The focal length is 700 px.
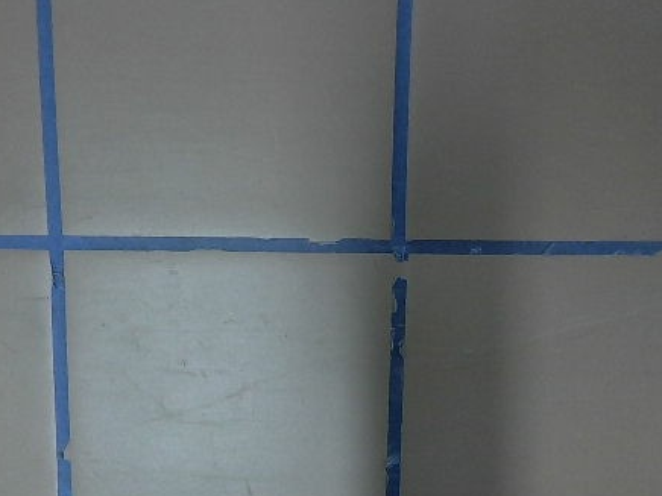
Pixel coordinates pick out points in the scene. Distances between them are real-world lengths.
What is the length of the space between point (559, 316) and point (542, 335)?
0.018m

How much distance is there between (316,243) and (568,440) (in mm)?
232

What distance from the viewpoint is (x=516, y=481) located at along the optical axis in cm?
51.3

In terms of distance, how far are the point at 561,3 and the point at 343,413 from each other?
1.037ft

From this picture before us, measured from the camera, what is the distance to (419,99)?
0.483 meters

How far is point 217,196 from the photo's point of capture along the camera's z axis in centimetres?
48.6

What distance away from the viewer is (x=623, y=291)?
501mm

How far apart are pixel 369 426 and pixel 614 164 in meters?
0.249

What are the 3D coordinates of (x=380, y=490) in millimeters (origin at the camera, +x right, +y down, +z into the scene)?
(36, 178, 511)

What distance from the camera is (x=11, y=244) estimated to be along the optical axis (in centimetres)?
48.5

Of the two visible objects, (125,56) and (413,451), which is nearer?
(125,56)

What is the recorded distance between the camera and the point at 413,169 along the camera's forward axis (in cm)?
48.8

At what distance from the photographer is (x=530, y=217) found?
493 millimetres

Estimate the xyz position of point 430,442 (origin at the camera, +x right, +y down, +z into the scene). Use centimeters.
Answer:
(7.2, 14.1, 50.9)

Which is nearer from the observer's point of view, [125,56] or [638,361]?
[125,56]

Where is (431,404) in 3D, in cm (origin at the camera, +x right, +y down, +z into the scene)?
(7.3, 11.3, 50.6)

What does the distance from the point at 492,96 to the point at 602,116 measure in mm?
75

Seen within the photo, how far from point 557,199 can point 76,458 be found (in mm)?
390

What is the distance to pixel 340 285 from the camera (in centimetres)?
49.5

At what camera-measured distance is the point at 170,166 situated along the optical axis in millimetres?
483
